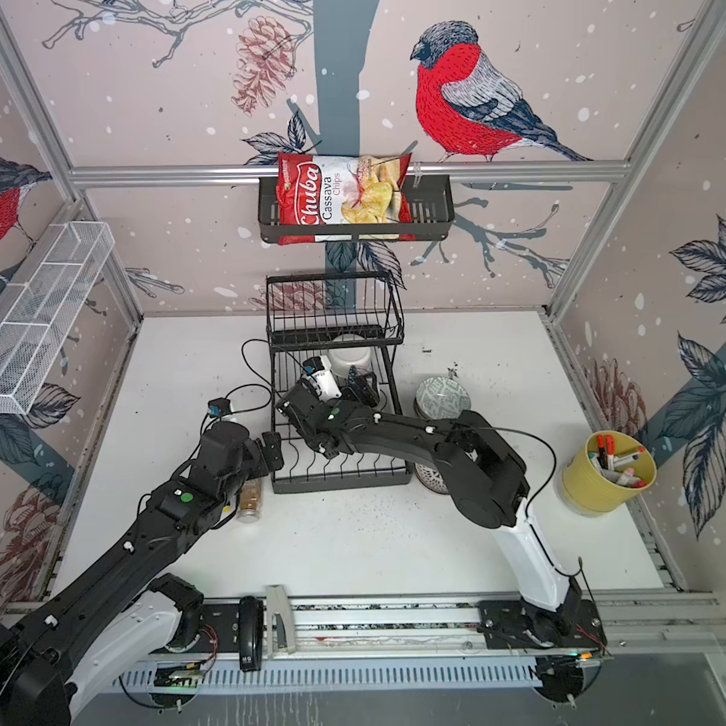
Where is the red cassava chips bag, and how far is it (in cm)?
(312, 190), 89.3 cm
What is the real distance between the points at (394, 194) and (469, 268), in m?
0.39
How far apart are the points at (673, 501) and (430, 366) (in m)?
0.55
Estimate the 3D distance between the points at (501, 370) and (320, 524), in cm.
59.5
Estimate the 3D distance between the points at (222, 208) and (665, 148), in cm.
93.3
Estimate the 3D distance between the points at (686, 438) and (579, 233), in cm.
52.5
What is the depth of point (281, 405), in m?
0.77
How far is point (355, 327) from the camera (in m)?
1.16
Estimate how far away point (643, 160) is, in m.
0.91
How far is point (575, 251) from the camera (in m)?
1.12
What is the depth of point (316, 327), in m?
1.15
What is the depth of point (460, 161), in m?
0.96
